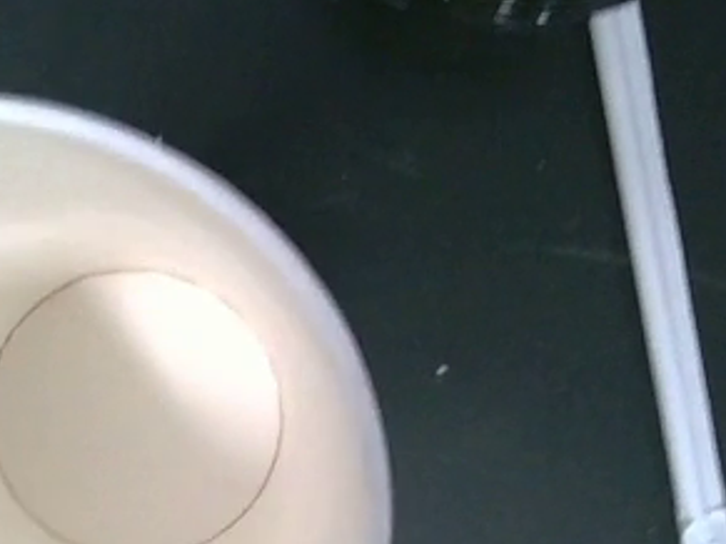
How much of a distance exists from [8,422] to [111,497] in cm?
2.9

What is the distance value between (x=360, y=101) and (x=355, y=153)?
0.013 m

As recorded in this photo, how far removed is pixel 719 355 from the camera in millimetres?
247

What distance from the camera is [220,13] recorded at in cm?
24.0

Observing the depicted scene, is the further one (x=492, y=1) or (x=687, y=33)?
(x=687, y=33)

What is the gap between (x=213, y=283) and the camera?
225 mm

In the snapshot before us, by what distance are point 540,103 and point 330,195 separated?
0.056 meters

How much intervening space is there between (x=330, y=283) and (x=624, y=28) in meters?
0.094

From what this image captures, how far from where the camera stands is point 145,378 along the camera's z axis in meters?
0.228

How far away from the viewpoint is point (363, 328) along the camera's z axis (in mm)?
241

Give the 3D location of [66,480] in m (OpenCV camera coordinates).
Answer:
(-0.069, 0.049, 0.225)

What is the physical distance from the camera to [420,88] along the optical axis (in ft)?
0.798

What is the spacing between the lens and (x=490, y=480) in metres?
0.243

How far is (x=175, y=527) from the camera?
227mm

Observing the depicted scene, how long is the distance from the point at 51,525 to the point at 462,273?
0.377ft

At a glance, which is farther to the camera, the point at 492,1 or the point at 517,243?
the point at 517,243

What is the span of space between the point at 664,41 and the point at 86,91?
14.1 cm

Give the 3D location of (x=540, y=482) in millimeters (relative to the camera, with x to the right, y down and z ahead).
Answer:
(45, 53, 244)

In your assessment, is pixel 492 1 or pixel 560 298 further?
pixel 560 298

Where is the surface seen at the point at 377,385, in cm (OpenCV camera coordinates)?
(0.4, 2.8, 24.2)

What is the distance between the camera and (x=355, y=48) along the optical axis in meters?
0.242
